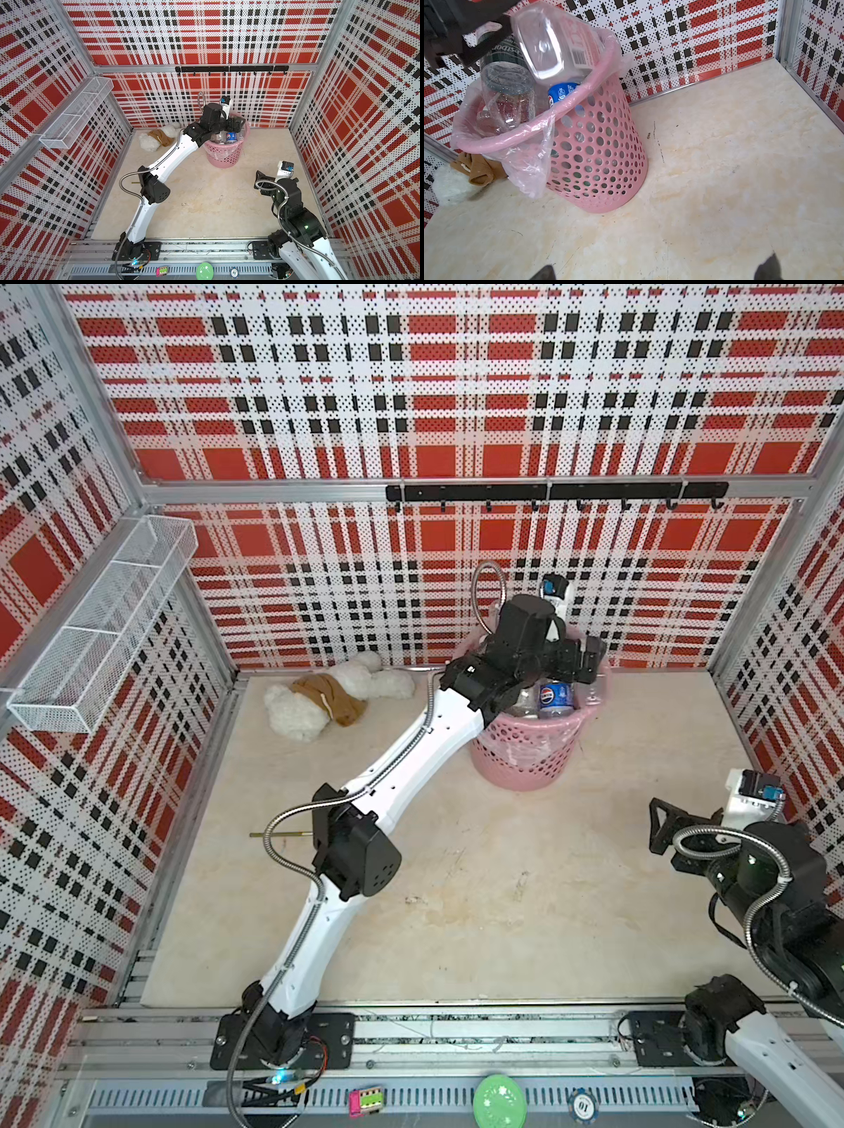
To reach the round pink perforated plastic bin at 604,159, the hand has to go left.
Measured at the fingertips, my distance to the pink label at 585,43 is 27.1 centimeters.
Ignoring sideways offset, the round pink perforated plastic bin at 604,159 is ahead of the fingertips along the gripper's pointing direction by 23.2 centimeters.
